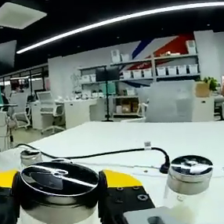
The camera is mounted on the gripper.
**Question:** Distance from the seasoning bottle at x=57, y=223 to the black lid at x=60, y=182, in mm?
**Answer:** 28

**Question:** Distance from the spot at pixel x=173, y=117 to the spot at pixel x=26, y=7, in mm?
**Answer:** 2817

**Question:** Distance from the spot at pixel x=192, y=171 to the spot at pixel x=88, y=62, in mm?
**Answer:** 5326

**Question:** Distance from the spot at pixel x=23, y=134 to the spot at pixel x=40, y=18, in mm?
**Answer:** 2490

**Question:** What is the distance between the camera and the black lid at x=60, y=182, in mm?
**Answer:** 92

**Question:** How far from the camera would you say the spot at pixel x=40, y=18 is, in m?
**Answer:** 2.671

